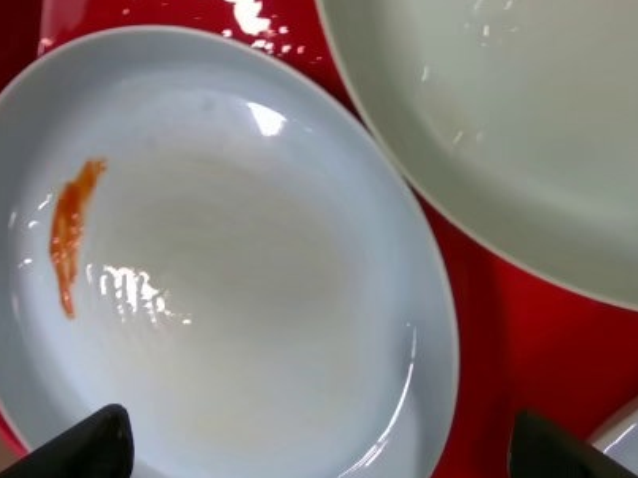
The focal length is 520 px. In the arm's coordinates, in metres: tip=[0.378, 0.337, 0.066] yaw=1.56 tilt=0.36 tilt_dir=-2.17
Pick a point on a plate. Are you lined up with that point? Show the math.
Plate: at (252, 320)
Spot straight below the gripper: (385, 308)
Error right in the image ≈ -0.047 m
Error up in the image ≈ -0.012 m
Image right, in the arm's axes = (cos(yaw), sin(yaw)) = (cos(1.56), sin(1.56)) = (0.011, 1.000)
Image up, in the arm's axes = (-sin(yaw), cos(yaw)) = (-1.000, 0.011)
Move = error right × image right + error up × image up = -0.047 × (0.011, 1.000) + (-0.012) × (-1.000, 0.011) = (0.011, -0.047) m
New position = tip + move = (0.378, 0.337) + (0.011, -0.047) = (0.389, 0.290) m
Distance to move = √(0.011² + (-0.047)²) = 0.048 m
Lined up (within 0.02 m)? 0.048 ≥ 0.02, so no
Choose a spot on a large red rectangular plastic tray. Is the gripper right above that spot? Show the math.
Large red rectangular plastic tray: at (565, 353)
Spot straight below the gripper: (385, 308)
Error right in the image ≈ 0.052 m
Error up in the image ≈ -0.008 m
Image right, in the arm's axes = (cos(yaw), sin(yaw)) = (cos(1.56), sin(1.56)) = (0.011, 1.000)
Image up, in the arm's axes = (-sin(yaw), cos(yaw)) = (-1.000, 0.011)
Move = error right × image right + error up × image up = 0.052 × (0.011, 1.000) + (-0.008) × (-1.000, 0.011) = (0.009, 0.052) m
New position = tip + move = (0.378, 0.337) + (0.009, 0.052) = (0.387, 0.389) m
Distance to move = √(0.009² + 0.052²) = 0.053 m
Lined up (within 0.02 m)? 0.053 ≥ 0.02, so no
